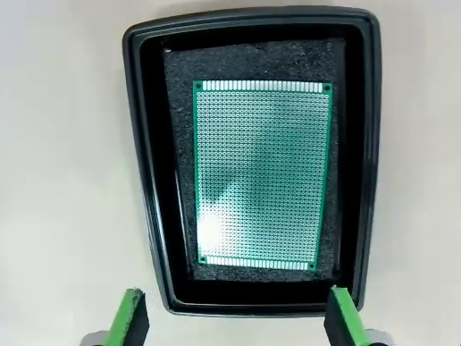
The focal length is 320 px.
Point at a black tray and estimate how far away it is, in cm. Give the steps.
Position in the image: (144, 163)
Endpoints: (138, 161), (378, 161)
Apparent size = 378 - 138 = 240 px
Real size: about 13.5 cm
Distance = focal length * real size / apparent size = 320 * 13.5 / 240 = 18.0 cm
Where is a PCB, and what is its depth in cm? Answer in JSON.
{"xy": [262, 172], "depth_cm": 19.1}
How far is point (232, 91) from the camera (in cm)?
17.5
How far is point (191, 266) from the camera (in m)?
0.220
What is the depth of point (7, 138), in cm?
21.6
